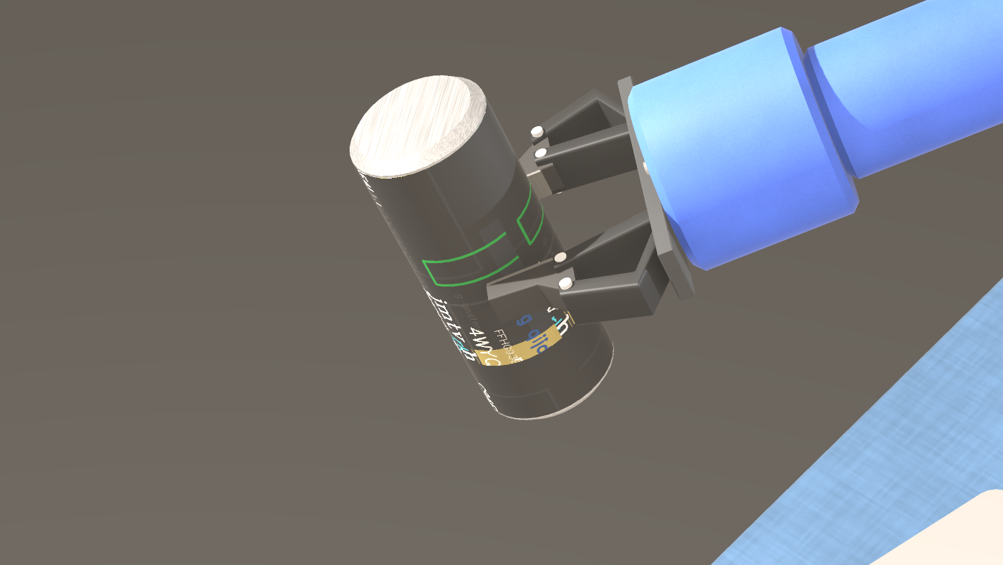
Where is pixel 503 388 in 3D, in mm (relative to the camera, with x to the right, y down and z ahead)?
(1, 40, 1061)

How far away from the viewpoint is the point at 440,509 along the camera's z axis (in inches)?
86.37

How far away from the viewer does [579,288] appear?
1.00 meters

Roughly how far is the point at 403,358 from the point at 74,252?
0.31 meters

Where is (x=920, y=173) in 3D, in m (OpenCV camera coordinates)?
(0.361, -0.094, 2.437)

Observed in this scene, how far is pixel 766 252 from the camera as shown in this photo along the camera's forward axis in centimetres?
237.6

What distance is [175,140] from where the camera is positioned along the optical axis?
2.49 metres

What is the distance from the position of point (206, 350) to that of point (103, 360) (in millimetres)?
84

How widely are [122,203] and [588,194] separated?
0.40 m

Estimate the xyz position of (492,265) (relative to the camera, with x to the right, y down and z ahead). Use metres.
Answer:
(-0.003, -0.006, 1.021)

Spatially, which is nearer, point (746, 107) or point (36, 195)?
point (746, 107)

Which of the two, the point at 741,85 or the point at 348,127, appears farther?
the point at 348,127

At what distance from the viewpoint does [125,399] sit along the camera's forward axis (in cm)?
228.1

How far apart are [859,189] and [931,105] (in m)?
1.44

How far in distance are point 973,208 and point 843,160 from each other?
142.2 cm

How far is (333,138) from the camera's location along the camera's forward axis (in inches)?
97.91

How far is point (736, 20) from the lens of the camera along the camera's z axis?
258.1cm

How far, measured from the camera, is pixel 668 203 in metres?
1.00

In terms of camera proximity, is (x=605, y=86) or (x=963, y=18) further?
(x=605, y=86)

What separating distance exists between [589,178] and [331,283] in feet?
4.30

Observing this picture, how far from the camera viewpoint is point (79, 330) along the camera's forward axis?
233.5 cm
